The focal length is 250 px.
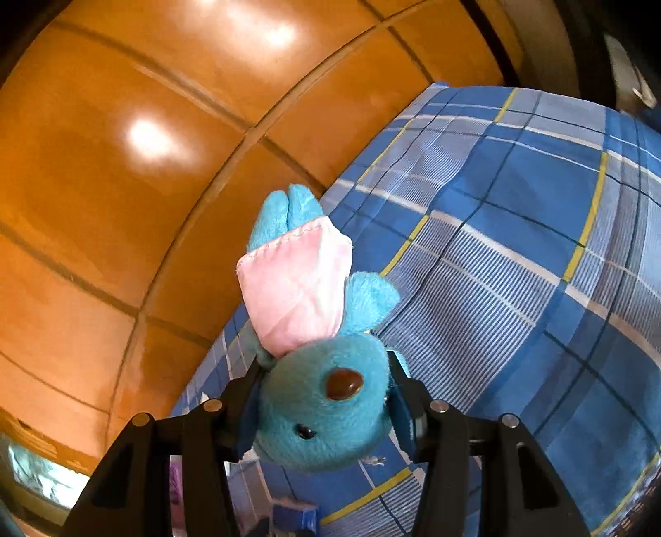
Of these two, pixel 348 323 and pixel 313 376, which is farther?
pixel 348 323

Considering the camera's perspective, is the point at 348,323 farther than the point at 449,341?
No

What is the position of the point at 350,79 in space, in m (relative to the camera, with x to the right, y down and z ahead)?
(0.045, -0.374, 0.340)

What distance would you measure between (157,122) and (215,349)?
410 millimetres

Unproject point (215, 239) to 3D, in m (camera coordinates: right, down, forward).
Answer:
(-0.185, -0.082, 0.396)

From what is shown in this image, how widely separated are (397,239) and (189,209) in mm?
318

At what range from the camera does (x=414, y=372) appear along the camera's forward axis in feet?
0.594

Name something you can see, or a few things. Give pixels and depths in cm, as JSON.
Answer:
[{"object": "panels", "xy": [149, 136], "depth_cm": 26.4}]

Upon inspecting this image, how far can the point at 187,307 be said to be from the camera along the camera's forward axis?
0.429m

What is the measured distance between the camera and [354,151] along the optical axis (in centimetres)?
41.7

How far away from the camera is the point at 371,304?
0.110 meters

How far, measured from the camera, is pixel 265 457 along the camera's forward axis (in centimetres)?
8.8

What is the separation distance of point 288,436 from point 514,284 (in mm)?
180

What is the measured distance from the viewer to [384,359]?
3.76 inches

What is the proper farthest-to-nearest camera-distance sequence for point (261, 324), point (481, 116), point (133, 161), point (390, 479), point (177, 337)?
point (177, 337)
point (133, 161)
point (481, 116)
point (390, 479)
point (261, 324)

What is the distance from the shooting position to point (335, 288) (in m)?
0.106

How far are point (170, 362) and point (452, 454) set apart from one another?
0.564 m

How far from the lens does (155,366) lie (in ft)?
1.470
